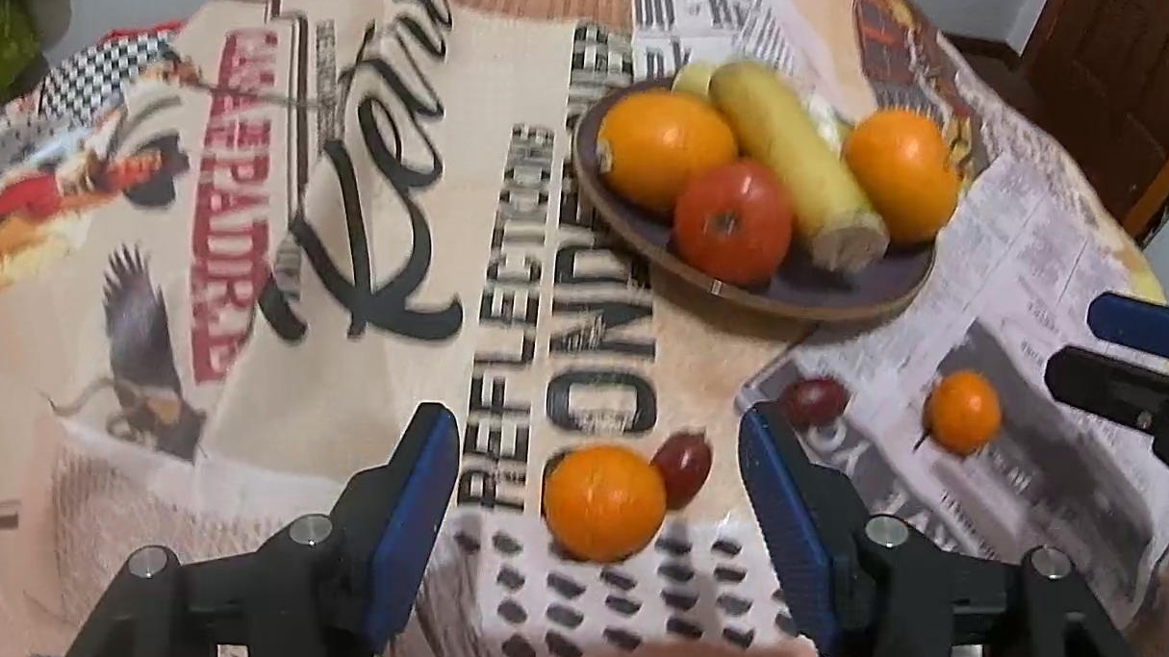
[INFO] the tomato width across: 4.6 cm.
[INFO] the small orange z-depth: 16.5 cm.
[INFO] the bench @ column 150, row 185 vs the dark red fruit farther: The bench.
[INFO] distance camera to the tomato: 21.2 cm.
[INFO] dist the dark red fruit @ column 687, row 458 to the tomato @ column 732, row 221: 8.6 cm.
